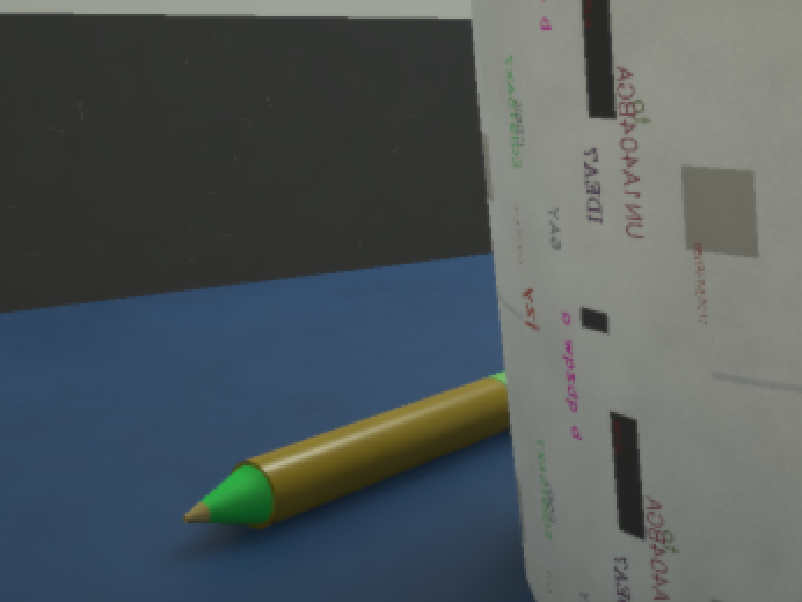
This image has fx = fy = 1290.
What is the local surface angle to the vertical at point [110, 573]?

90°.

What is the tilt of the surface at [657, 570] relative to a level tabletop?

84°.

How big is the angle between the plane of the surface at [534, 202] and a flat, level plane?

84°.

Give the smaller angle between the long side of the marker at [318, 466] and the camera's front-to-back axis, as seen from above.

41°.

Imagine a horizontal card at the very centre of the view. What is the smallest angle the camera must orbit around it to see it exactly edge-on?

12°.

